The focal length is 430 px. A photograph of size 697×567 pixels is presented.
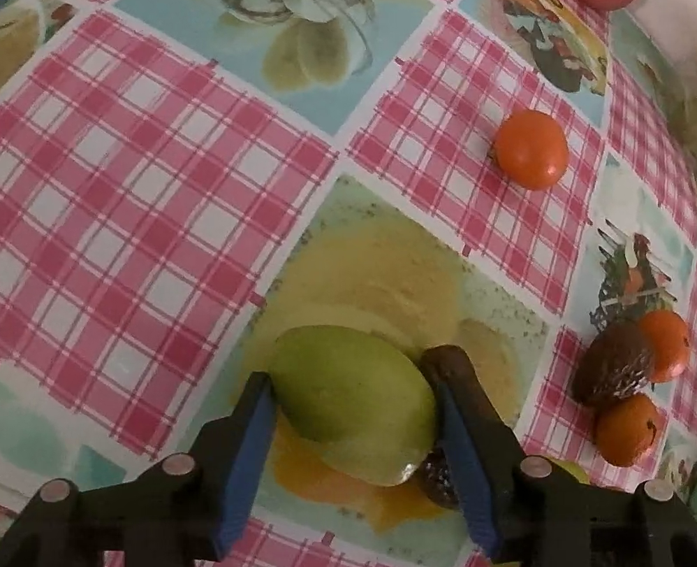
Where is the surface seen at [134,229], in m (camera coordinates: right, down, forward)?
(-0.067, -0.016, 0.122)

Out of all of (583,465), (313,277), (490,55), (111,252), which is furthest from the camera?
(490,55)

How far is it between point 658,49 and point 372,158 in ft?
1.321

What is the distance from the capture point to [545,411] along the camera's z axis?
0.166m

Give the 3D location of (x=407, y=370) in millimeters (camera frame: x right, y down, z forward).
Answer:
(16, 23, 112)

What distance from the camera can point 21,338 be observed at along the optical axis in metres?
0.103

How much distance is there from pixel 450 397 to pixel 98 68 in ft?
0.527

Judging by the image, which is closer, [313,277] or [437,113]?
[313,277]

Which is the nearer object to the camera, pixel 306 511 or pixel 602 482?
pixel 306 511

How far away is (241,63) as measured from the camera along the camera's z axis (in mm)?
145

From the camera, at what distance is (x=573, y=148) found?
20.3cm

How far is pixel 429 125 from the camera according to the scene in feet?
0.562

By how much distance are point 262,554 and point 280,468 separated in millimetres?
30

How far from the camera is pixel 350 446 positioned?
0.103 metres

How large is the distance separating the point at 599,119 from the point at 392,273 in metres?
0.183

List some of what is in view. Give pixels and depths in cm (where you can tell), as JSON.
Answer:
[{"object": "small green fruit", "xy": [355, 400], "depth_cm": 10.3}, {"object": "dark avocado", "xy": [438, 470]}]

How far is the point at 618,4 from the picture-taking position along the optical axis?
0.254 meters

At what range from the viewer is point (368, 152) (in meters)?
0.157
